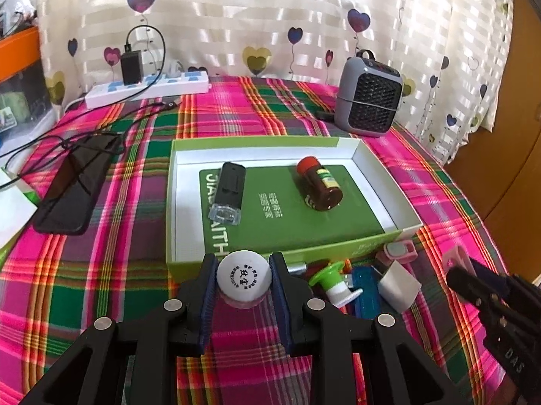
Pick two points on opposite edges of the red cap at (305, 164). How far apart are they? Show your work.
Real span ≈ 2.5 cm
Endpoints: (296, 170), (316, 158)
Span in the image = √((316 - 296)² + (170 - 158)²) = 23 px
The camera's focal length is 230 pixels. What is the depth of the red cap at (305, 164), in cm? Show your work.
Depth = focal length × real span / span in the image = 230 × 2.5 / 23 = 25.0 cm
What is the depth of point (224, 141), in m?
0.249
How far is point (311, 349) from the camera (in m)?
0.065
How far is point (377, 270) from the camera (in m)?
0.179
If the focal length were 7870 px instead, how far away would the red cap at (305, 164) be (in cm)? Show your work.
Depth = focal length × real span / span in the image = 7870 × 2.5 / 23 = 855.4 cm
